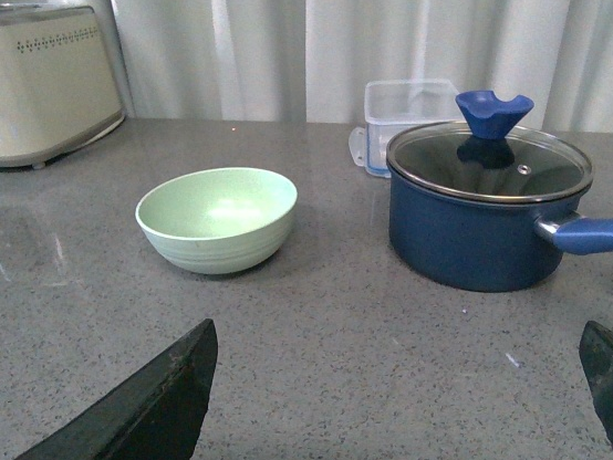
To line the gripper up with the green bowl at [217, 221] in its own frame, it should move 5.6 inches left and 5.3 inches down.
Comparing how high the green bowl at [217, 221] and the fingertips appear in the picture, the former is higher.
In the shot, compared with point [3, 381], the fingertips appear higher.
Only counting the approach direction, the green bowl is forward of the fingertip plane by 11.7 inches.
